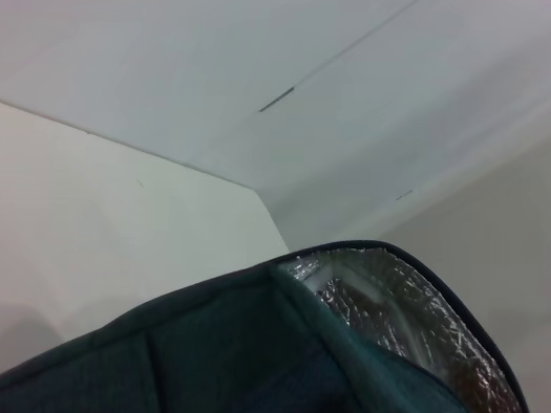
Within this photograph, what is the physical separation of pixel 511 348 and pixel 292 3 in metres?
1.16

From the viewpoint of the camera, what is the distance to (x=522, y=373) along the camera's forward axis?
55.92 inches

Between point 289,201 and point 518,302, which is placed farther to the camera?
point 518,302

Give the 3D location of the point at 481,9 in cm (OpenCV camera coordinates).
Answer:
(20.6, -19.8, 65.5)

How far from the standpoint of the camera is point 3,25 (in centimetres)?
38.1

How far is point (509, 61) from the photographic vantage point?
2.732 feet

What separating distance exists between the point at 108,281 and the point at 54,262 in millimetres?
50

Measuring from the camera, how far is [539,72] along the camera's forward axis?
0.93 m

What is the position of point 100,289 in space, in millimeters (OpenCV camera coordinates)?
(-117, 56, 425)

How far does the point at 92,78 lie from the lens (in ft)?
1.53

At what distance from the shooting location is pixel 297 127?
2.359 feet

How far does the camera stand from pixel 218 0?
0.45 metres

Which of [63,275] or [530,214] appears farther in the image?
[530,214]

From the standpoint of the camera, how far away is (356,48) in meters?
0.61

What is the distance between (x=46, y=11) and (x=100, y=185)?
0.15m

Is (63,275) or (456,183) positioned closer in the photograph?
(63,275)

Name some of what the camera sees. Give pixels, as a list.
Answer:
- bag [250, 381]

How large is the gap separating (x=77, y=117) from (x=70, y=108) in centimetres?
1.7
